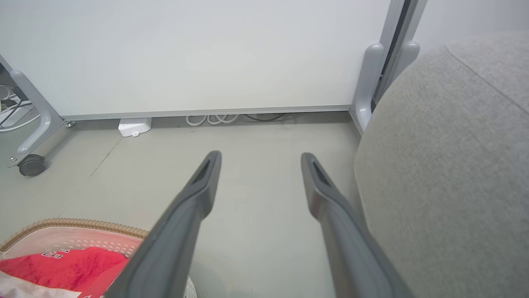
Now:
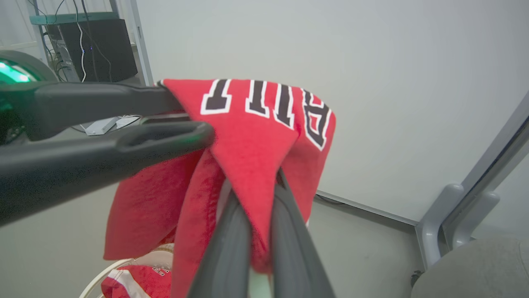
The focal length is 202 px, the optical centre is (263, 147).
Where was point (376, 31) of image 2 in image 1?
out of view
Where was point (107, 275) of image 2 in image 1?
out of view
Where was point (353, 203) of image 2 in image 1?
[284, 109]
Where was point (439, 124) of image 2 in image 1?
out of view
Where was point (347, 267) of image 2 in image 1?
[293, 172]
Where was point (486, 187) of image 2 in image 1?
[404, 38]
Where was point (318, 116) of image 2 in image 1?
moved
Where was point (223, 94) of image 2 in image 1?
moved
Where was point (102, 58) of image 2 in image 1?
out of view
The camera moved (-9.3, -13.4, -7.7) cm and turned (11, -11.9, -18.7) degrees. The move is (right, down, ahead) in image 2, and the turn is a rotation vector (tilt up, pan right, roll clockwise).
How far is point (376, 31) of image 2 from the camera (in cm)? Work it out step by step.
Match in image 1: out of view, so can't triangulate
Depth ≈ 39.8 cm
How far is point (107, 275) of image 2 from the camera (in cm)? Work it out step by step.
Match in image 1: out of view, so can't triangulate
Depth ≈ 34.5 cm
